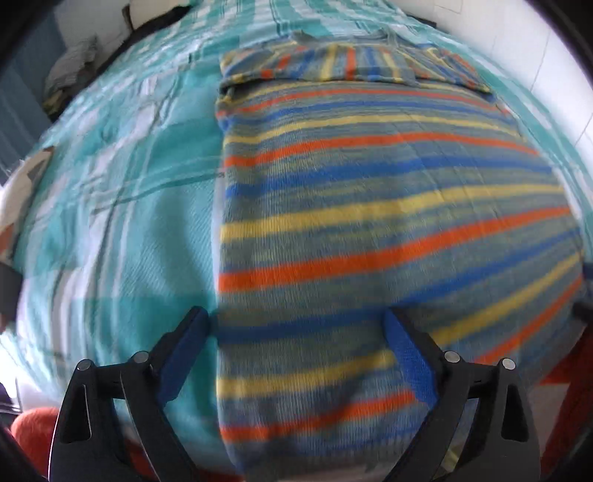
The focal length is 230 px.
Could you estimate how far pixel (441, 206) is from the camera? About 5 inches.
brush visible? No.
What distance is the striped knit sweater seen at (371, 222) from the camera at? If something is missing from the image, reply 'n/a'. About 5 inches.
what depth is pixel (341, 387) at About 3 inches.
